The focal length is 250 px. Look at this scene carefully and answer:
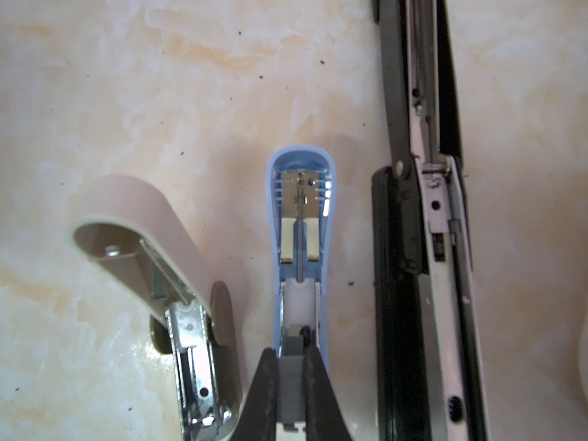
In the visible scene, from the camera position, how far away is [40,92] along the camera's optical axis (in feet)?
0.432

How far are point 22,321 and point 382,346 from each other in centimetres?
18.0

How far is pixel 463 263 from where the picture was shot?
0.096 m

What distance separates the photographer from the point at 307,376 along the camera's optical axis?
0.077 meters

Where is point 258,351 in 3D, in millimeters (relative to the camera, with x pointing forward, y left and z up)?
(121, 18, -61)

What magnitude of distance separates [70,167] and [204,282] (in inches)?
4.03

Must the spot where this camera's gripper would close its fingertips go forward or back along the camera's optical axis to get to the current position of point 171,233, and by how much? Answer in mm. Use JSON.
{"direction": "back", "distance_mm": 20}

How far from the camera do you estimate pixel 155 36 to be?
13.4 centimetres

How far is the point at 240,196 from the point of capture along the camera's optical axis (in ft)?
0.418

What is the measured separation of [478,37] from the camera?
0.443 feet

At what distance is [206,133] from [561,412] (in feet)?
0.706

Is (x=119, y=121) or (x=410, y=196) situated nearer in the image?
(x=410, y=196)

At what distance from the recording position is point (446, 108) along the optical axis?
103mm

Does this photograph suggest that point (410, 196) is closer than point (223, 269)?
Yes

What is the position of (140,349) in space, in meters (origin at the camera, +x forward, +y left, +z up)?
(0.121, 0.077, -0.060)

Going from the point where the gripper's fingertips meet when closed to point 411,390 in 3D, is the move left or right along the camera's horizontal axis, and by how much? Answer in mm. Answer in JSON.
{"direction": "right", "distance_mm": 55}

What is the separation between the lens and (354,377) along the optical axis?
120 mm

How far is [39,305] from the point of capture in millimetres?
122

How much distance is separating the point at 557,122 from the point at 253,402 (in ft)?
0.611

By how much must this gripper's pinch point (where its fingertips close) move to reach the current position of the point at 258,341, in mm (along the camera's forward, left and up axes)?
(27, 14, -5)

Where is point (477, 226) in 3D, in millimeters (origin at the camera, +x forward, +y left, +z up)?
(127, -92, -3)

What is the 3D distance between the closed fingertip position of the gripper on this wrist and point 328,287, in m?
0.041

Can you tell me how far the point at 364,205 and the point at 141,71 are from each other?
0.452 feet

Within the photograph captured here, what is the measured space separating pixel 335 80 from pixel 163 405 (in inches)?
6.99

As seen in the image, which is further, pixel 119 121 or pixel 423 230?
pixel 119 121
